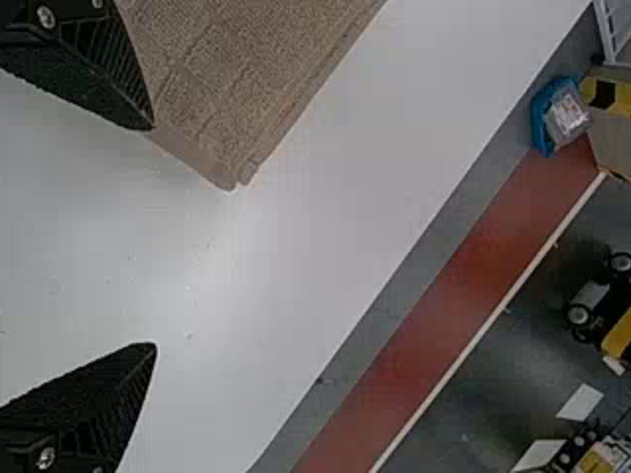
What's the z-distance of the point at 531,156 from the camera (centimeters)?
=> 200.2 cm
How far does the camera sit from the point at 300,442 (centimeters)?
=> 207.7 cm
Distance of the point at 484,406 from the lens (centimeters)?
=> 343.9 cm
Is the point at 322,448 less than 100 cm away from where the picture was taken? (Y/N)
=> N
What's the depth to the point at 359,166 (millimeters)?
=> 317 mm
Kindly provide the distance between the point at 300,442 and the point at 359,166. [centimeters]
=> 205.5 cm
